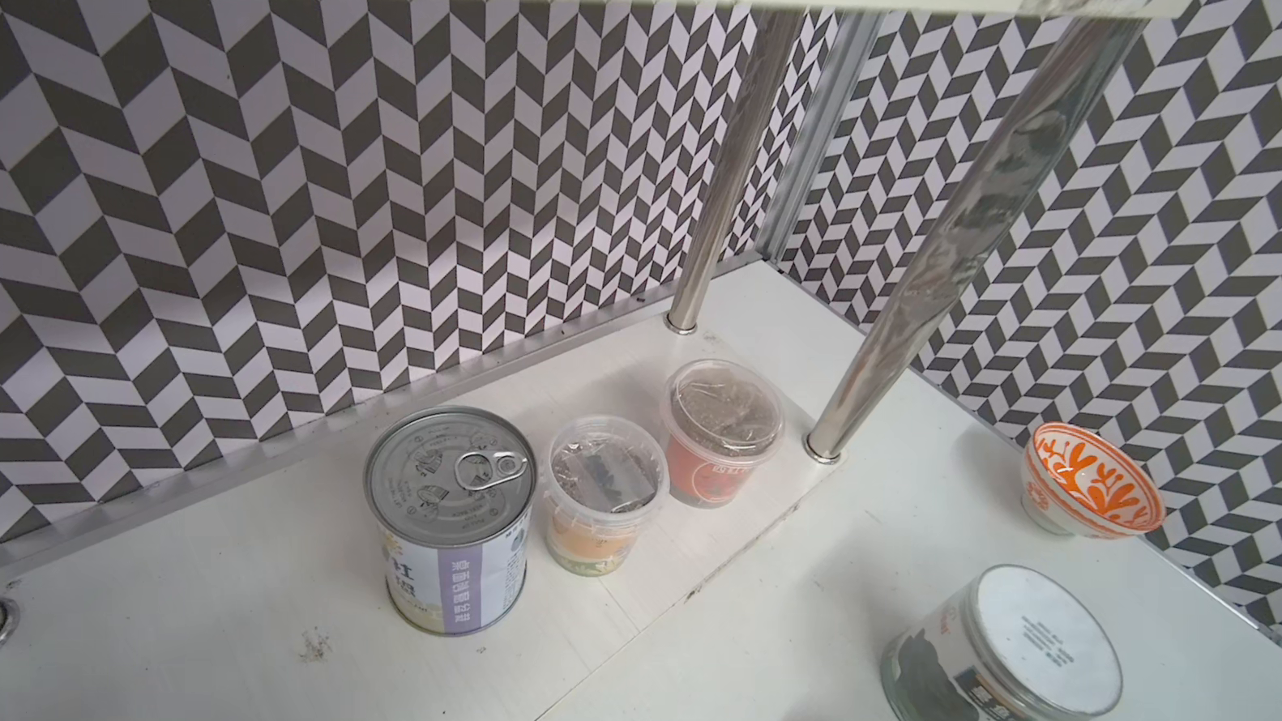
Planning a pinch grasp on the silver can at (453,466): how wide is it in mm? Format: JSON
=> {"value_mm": 62}
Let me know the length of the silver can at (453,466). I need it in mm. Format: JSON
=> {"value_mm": 106}
